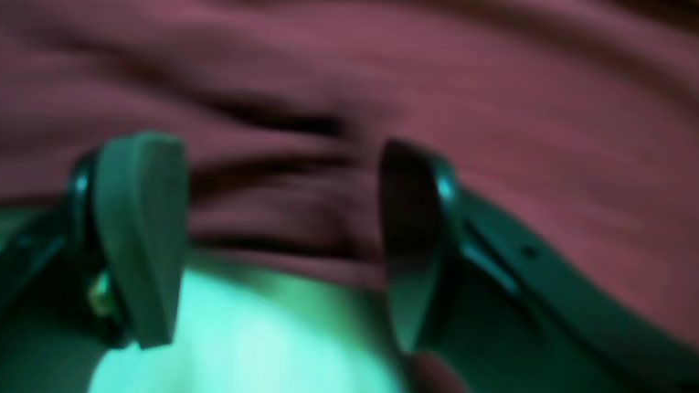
the surface at (460, 118) depth estimate = 7.1 inches
larger camera distance the surface at (312, 275) or the surface at (594, 92) = The surface at (594, 92)
depth diff the surface at (86, 61) - the surface at (150, 318) = 2.7 inches
Distance (the surface at (312, 275), the surface at (150, 318)) = 2.9 inches
distance between the surface at (86, 61) and the surface at (184, 370) = 4.1 inches
the surface at (184, 370) vs the surface at (610, 78) farther = The surface at (610, 78)
range the surface at (460, 118) to the surface at (610, 78) = 2.3 inches
